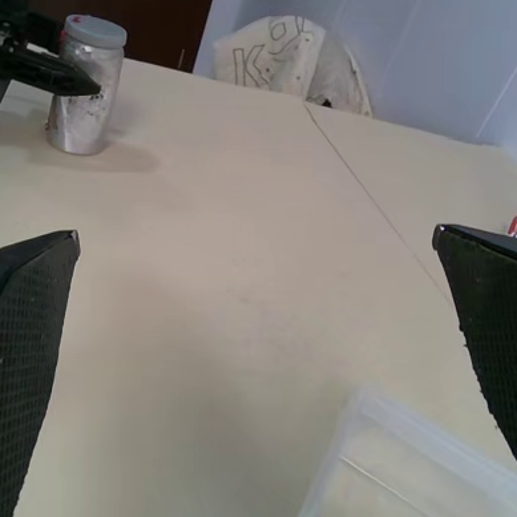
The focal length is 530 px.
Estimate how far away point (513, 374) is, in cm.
7.8
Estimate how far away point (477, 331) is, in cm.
8.8
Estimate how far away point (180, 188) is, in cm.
45.5
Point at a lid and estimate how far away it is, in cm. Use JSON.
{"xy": [89, 29], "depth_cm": 40.9}
